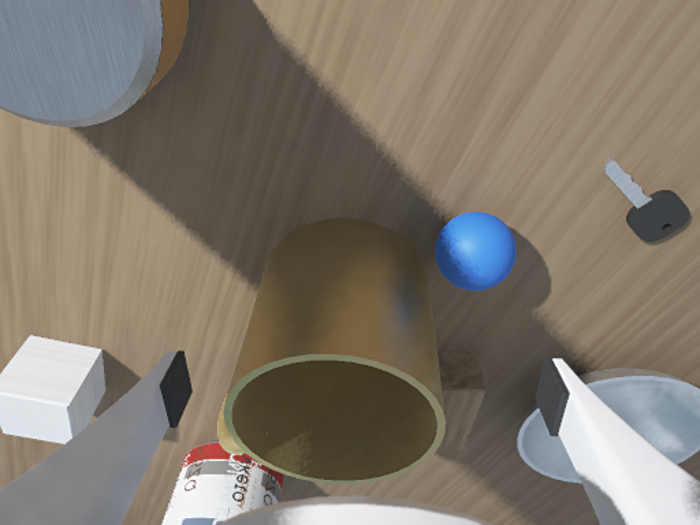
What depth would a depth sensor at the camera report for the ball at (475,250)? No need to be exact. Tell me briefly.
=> Somewhere near 197 mm.
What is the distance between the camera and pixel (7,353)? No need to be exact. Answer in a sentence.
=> Pixel (7,353) sits about 300 mm away.
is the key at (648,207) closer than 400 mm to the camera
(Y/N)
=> Y.
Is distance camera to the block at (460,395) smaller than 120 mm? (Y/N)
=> N.
